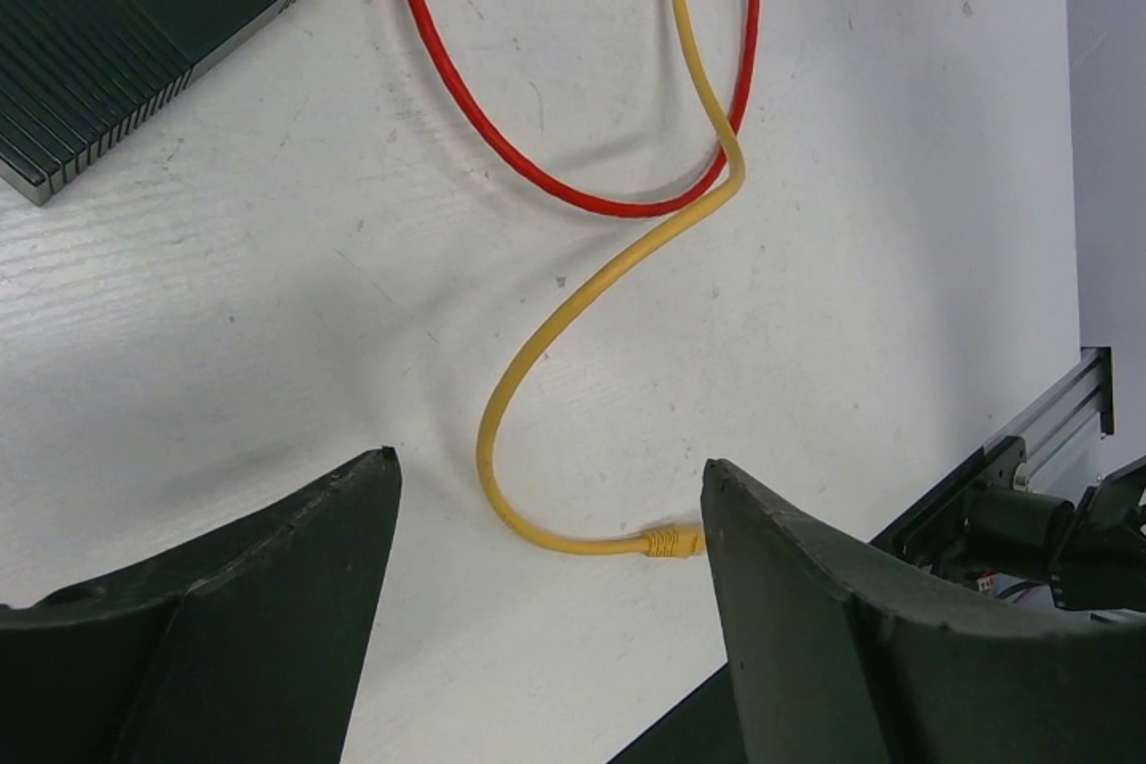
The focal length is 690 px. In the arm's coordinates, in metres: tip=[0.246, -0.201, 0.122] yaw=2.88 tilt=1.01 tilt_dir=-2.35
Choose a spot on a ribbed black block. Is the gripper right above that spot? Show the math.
Ribbed black block: pixel (37, 75)
Spot straight below the gripper: (358, 422)
Gap right in the image ≈ -0.087 m
Gap up in the image ≈ 0.090 m
Image right, in the arm's axes = (cos(yaw), sin(yaw)) = (cos(2.88), sin(2.88)) = (-0.966, 0.259)
Image up, in the arm's axes = (-sin(yaw), cos(yaw)) = (-0.259, -0.966)
Move = gap right × image right + gap up × image up = -0.087 × (-0.966, 0.259) + 0.090 × (-0.259, -0.966) = (0.061, -0.109) m
New position = tip + move = (0.246, -0.201) + (0.061, -0.109) = (0.307, -0.310) m
Length of the move = √(0.061² + (-0.109)²) = 0.125 m
Lined up (within 0.02 m)? 0.125 ≥ 0.02, so no
